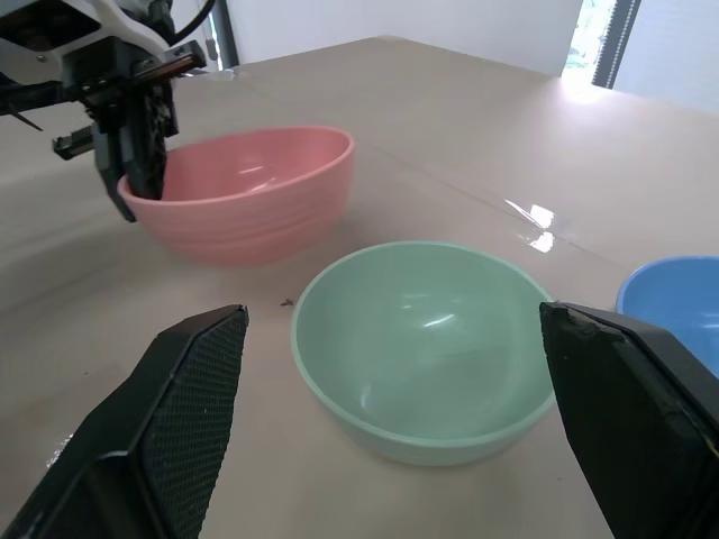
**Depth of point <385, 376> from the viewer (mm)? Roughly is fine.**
243 millimetres

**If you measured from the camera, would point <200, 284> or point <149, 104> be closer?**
point <149, 104>

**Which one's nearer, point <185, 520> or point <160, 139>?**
point <185, 520>

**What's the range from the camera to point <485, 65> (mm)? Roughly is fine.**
759 millimetres

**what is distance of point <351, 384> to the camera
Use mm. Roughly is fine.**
232 millimetres

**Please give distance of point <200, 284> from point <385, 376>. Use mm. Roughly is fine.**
152 millimetres

